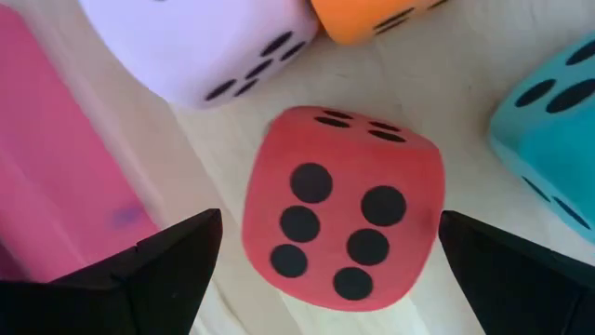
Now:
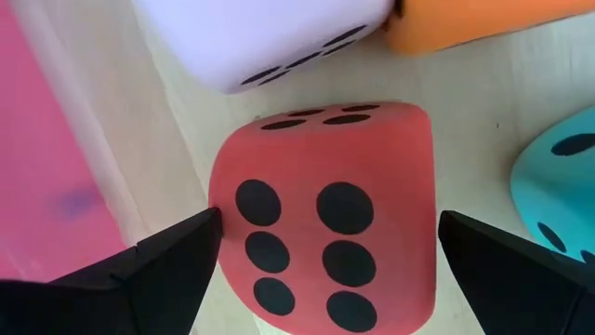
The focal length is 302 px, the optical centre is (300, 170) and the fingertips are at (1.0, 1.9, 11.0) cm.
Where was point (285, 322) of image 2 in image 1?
[289, 284]
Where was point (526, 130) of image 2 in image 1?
[501, 87]
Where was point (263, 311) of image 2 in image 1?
[272, 272]
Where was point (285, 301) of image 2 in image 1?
[298, 267]
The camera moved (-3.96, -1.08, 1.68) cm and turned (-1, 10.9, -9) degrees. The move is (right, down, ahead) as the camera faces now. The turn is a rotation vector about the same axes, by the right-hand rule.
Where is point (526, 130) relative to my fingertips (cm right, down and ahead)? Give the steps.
Same point in image 1: (501, 87)
Lens distortion: small
Without the rotation = (501, 87) rotated by (1, -10.9, 9) degrees = (437, 115)
Parallax in x = 437 - 526 = -89 px
Pixels from centre = 437 - 300 = 137 px
Depth = (focal length × move right - pixels from centre × move ahead) / parallax = (302 × (-3.96) - 137 × 1.68) / (-89) = (-1195.92 - 230.16) / (-89) = -1426.08 / (-89) = 16.0 cm
Right of the camera ≈ 12.1 cm
Down from the camera ≈ -2.2 cm
From the fingertips = (right, down, depth) - fingertips = (12.1, -2.2, 16.0) - (1.0, 1.9, 11.0) = (11.1, -4.1, 5.0) cm
Between the fingers? no
